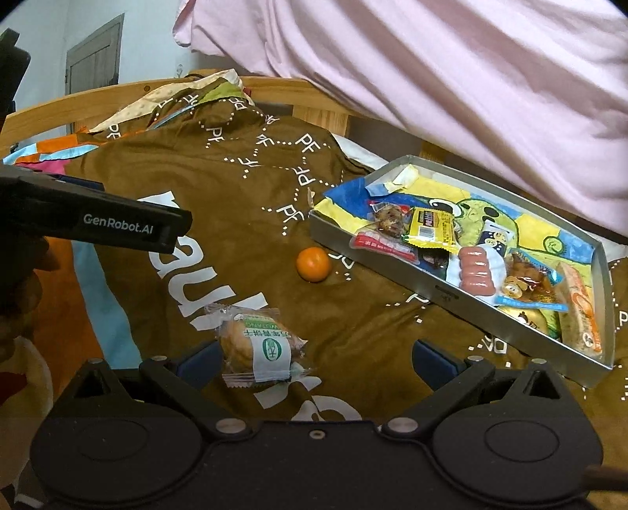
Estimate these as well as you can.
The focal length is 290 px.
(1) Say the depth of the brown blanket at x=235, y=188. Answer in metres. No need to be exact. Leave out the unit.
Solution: 0.34
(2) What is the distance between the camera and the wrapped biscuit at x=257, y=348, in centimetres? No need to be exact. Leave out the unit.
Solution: 18
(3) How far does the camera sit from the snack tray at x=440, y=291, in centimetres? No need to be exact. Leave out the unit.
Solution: 25
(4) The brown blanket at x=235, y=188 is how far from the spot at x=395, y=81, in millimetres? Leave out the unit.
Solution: 307
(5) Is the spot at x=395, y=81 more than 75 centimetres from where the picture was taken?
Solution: No.
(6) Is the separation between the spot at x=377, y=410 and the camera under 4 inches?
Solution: No.
